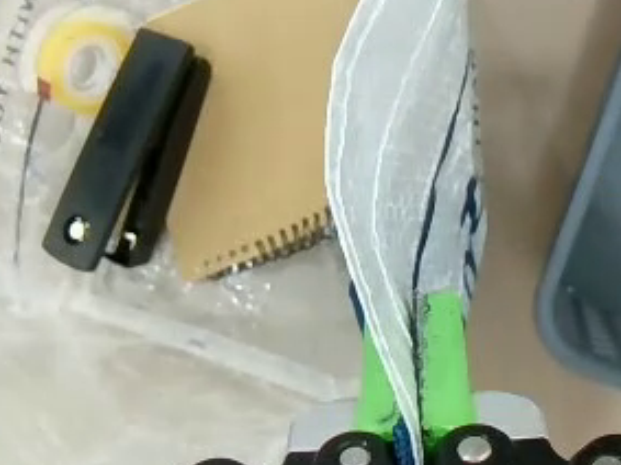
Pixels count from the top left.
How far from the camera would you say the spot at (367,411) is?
11.6 centimetres

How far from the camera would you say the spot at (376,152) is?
11.2 centimetres

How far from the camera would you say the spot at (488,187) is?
39.0 centimetres

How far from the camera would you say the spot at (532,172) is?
38.5 centimetres

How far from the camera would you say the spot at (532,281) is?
38.2 centimetres

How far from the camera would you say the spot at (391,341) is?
11.7 centimetres

